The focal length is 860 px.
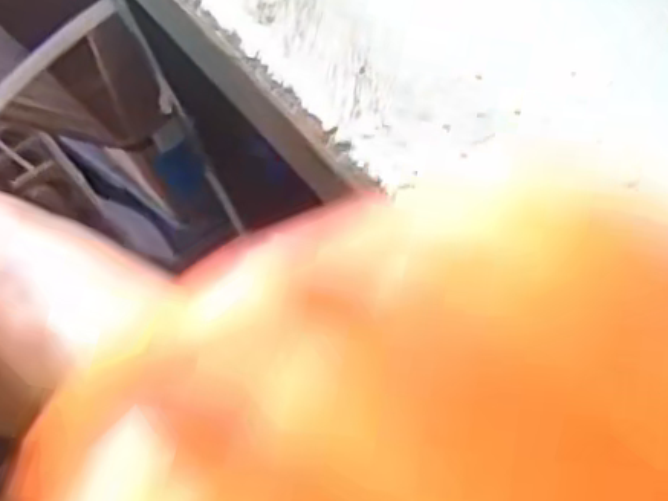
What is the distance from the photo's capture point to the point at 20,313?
30.3 centimetres

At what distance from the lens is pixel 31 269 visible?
316 millimetres

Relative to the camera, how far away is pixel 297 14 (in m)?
0.353

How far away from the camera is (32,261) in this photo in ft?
1.040
